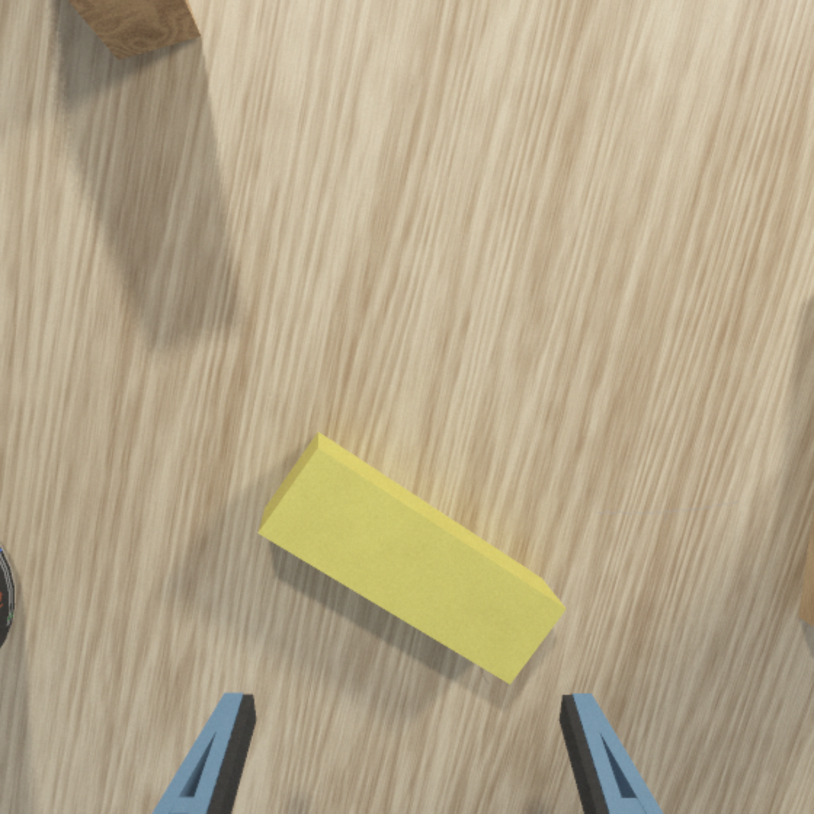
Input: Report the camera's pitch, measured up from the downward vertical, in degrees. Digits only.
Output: 13
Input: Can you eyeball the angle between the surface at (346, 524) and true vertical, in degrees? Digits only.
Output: 90
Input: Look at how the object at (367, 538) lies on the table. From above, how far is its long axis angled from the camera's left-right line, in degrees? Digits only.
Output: 36
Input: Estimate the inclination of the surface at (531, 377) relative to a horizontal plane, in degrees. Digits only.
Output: 0
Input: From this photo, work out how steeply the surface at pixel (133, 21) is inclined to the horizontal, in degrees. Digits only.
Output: 90
